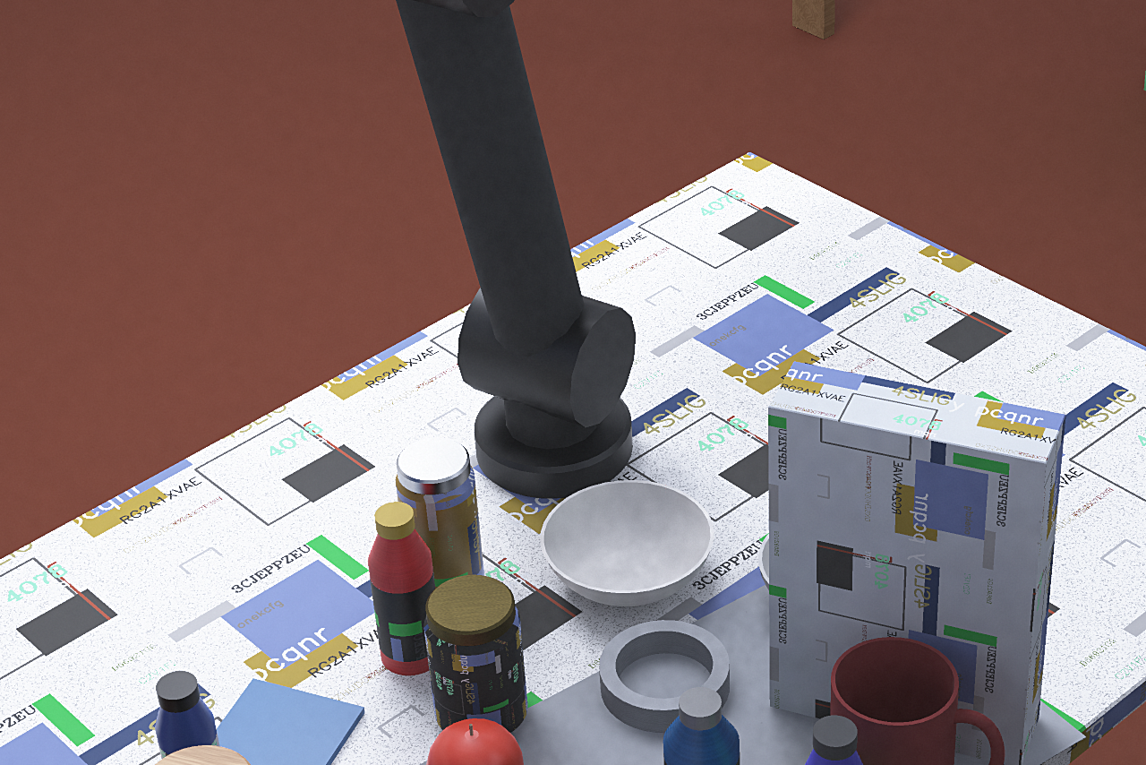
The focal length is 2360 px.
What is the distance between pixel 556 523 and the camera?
6.437 feet

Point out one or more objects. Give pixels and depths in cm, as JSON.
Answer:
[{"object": "jar", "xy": [475, 652], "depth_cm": 175.0}]

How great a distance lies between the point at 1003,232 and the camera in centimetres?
405.4

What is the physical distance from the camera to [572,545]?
196.9 cm

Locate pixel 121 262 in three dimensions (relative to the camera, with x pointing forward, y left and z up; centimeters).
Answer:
(412.8, 78.9, 21.0)

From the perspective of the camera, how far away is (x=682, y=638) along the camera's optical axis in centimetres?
186.5

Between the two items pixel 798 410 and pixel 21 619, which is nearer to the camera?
pixel 798 410

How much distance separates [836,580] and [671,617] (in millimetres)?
228

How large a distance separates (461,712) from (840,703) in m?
0.299

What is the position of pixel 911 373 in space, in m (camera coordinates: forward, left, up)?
(2.161, -0.310, 0.008)

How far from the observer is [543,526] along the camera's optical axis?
1.946 metres

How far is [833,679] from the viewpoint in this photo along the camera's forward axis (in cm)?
168.5

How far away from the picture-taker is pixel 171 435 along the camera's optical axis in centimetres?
371.6

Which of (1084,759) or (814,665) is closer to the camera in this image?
(814,665)

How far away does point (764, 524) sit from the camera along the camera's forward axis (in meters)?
2.001

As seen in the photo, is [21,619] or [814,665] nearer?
[814,665]

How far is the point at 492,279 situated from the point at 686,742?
44.9 cm

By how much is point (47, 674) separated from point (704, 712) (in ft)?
1.875
